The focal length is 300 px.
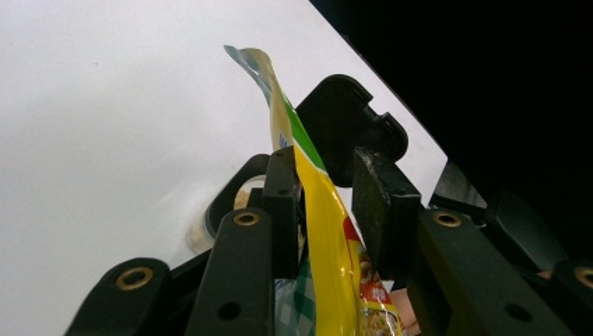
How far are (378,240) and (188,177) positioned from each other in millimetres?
230

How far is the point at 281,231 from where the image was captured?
0.265 ft

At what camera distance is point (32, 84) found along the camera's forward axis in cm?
24.2

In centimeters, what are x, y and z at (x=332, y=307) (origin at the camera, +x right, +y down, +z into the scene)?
(1.0, 3.9, 8.5)

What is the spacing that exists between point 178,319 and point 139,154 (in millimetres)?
235

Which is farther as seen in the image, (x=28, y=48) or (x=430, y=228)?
(x=28, y=48)

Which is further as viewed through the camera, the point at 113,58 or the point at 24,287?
the point at 113,58

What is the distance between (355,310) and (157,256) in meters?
0.21

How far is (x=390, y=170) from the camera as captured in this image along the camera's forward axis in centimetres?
9.2

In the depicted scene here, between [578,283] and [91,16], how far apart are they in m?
0.38

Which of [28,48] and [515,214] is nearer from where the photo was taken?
[28,48]

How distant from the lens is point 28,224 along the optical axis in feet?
0.69

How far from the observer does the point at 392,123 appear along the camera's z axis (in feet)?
0.63

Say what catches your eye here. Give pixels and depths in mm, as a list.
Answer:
- bag (325,231): 92 mm

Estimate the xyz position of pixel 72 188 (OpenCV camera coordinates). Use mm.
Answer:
(-172, 15, 231)

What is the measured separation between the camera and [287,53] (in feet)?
1.30

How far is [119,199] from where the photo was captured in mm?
245

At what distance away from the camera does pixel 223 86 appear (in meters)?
0.33
